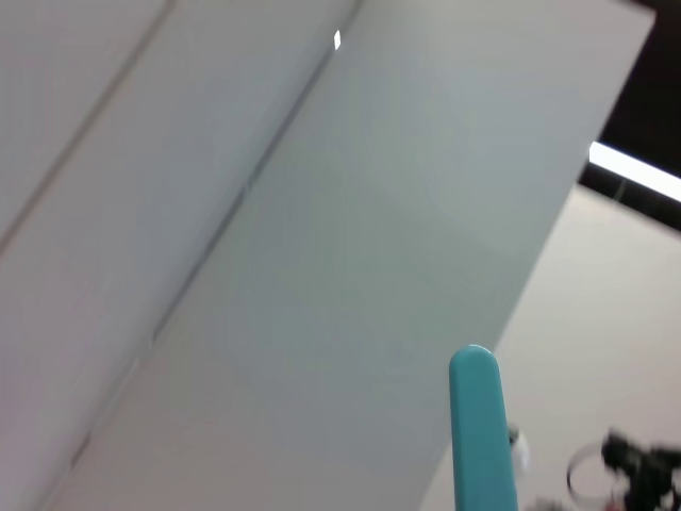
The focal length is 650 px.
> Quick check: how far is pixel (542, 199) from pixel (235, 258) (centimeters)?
41.1cm
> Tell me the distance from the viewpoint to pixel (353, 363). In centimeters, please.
82.8cm
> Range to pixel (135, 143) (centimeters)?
60.8cm
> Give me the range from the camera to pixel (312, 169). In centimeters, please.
89.0cm
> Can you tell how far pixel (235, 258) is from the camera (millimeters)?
871mm
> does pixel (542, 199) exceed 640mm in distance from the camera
Yes
